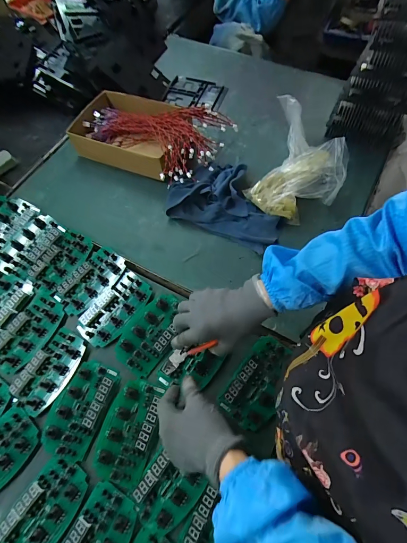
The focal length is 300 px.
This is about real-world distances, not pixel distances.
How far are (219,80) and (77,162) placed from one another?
43.8 centimetres

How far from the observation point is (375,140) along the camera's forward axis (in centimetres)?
70.7

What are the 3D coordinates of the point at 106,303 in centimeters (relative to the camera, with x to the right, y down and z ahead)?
(-18.4, 6.0, 56.7)

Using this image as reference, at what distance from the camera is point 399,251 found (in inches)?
13.29

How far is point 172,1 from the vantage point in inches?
33.56

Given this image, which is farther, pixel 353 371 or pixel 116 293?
pixel 116 293

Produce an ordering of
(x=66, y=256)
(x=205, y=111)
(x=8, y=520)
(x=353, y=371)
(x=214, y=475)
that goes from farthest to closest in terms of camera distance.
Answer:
(x=205, y=111) > (x=66, y=256) > (x=8, y=520) > (x=214, y=475) > (x=353, y=371)

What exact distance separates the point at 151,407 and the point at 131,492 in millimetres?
116

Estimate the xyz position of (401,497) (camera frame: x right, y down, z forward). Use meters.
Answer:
(0.113, 0.129, 0.172)

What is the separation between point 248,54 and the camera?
2.772 ft

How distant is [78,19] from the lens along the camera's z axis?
0.753m

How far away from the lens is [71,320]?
55.6cm

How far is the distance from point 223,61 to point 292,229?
1.781 ft

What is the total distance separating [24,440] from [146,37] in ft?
3.058

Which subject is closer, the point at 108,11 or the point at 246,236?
the point at 246,236

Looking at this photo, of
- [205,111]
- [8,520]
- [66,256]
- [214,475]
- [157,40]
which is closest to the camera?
[214,475]

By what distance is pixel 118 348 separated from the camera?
51.8 cm

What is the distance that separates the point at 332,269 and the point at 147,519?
43.4 centimetres

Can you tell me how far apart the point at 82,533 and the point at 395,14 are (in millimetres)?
984

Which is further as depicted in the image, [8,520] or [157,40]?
[157,40]

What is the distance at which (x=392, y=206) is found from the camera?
1.142 feet

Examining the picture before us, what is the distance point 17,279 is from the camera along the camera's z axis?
588 millimetres

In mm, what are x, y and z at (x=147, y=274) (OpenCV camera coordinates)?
(-114, 6, 618)
